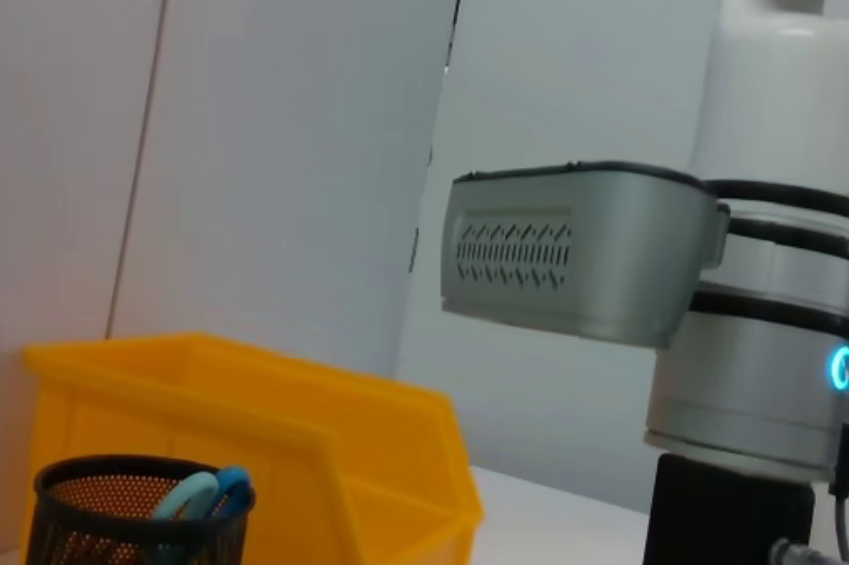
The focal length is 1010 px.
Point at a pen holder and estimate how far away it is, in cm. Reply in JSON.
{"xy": [102, 562], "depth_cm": 35.8}
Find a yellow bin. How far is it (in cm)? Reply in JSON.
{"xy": [326, 555], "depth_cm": 46.2}
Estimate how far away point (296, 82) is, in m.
0.747
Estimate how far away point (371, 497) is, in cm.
58.9
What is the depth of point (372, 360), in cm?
94.6
